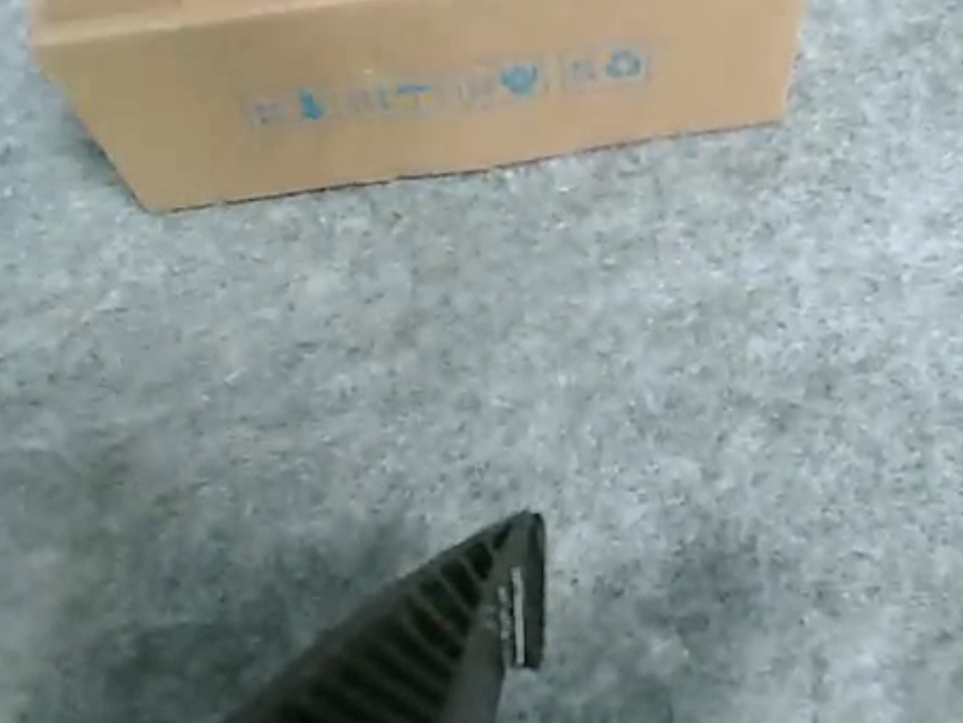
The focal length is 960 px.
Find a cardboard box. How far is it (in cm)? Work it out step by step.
Pixel: (416, 50)
Opposite edges: (31, 27), (799, 27)
Apparent size = 799 - 31 = 768 px
Actual size ≈ 15.3 cm
Depth = focal length · actual size / apparent size = 960 · 15.3 / 768 = 19.1 cm
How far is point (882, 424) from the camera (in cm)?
19.0
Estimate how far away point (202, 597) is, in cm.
17.4
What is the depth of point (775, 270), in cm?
20.9
